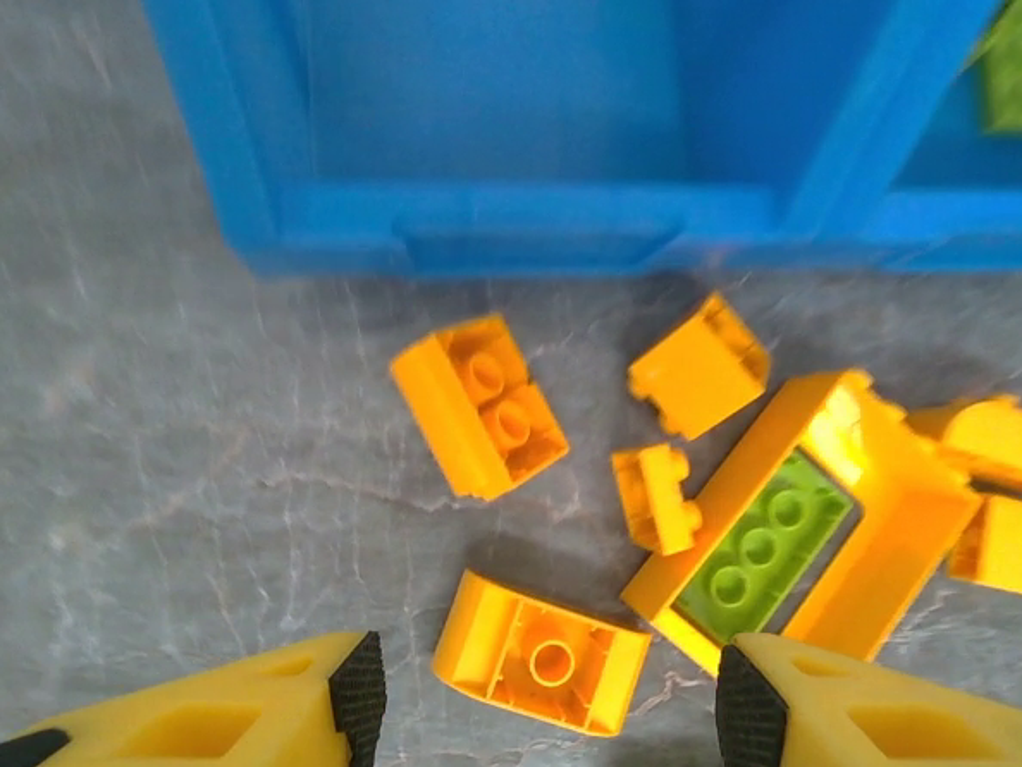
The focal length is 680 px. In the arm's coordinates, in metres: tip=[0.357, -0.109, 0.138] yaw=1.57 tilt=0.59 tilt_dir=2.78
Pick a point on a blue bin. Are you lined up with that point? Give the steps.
Blue bin: at (534, 226)
Going straight down, the gripper lands at: (466, 560)
Error right in the image ~ 0.012 m
Error up in the image ~ 0.089 m
Image right, in the arm's axes = (cos(yaw), sin(yaw)) = (cos(1.57), sin(1.57)) = (0.001, 1.000)
Image up, in the arm's axes = (-sin(yaw), cos(yaw)) = (-1.000, 0.001)
Move = error right * image right + error up * image up = 0.012 * (0.001, 1.000) + 0.089 * (-1.000, 0.001) = (-0.089, 0.012) m
Goal = tip + move = (0.357, -0.109) + (-0.089, 0.012) = (0.268, -0.097) m
Distance to move = sqrt((-0.089)**2 + 0.012**2) = 0.090 m
Lined up (within 0.02 m)? 0.090 >= 0.02, so no
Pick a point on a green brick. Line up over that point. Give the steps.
Green brick: at (766, 542)
Going straight down, the gripper lands at: (466, 560)
Error right in the image ~ 0.098 m
Error up in the image ~ 0.003 m
Image right, in the arm's axes = (cos(yaw), sin(yaw)) = (cos(1.57), sin(1.57)) = (0.001, 1.000)
Image up, in the arm's axes = (-sin(yaw), cos(yaw)) = (-1.000, 0.001)
Move = error right * image right + error up * image up = 0.098 * (0.001, 1.000) + 0.003 * (-1.000, 0.001) = (-0.003, 0.098) m
Goal = tip + move = (0.357, -0.109) + (-0.003, 0.098) = (0.354, -0.011) m
Distance to move = sqrt((-0.003)**2 + 0.098**2) = 0.098 m
Lined up before moving (within 0.02 m)? 0.098 >= 0.02, so no
